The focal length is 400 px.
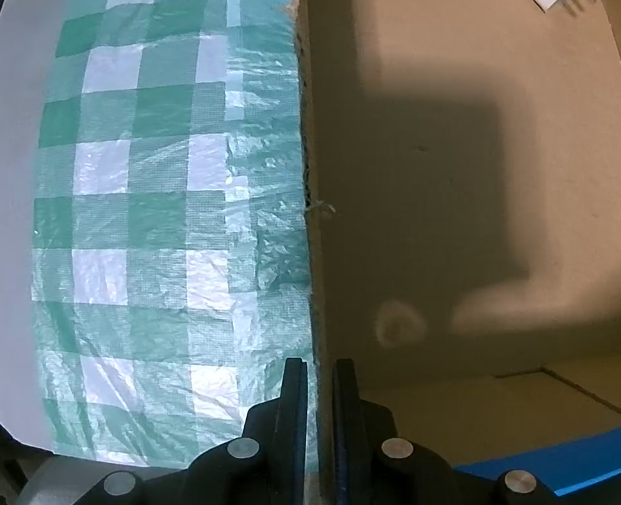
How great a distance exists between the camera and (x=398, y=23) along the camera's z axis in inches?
7.56

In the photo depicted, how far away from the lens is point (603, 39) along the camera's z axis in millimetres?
193

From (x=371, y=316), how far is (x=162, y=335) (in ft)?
0.353

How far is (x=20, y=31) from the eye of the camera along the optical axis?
0.630 ft

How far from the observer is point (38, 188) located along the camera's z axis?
0.194 metres

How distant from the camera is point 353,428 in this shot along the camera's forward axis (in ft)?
0.288

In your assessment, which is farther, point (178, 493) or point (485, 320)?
point (485, 320)

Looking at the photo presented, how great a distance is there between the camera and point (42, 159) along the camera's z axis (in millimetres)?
194

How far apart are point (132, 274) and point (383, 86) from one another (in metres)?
0.162

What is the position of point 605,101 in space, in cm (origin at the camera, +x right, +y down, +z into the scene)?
(18.9, -9.9, 19.3)

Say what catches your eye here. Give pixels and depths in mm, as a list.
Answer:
- cardboard box (481, 191): 193 mm

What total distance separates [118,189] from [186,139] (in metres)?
0.045

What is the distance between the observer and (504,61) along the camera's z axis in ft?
0.632

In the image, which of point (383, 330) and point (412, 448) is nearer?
point (412, 448)

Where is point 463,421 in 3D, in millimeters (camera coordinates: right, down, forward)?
(64, 70, 148)

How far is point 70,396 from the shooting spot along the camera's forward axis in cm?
19.5

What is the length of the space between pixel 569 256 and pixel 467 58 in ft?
0.409
